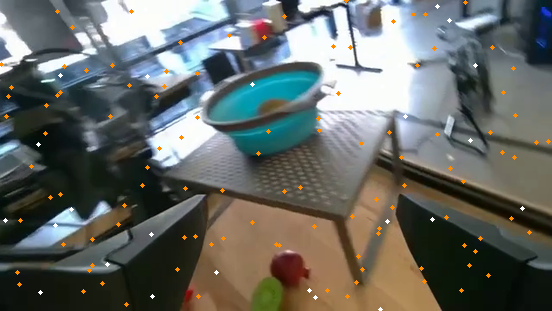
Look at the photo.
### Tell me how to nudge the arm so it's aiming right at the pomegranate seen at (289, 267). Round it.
0 cm left; 21 cm down

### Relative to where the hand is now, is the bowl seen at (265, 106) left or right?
left

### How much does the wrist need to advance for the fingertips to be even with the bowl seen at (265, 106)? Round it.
~34 cm

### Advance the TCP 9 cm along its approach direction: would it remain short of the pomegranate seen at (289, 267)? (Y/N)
Y

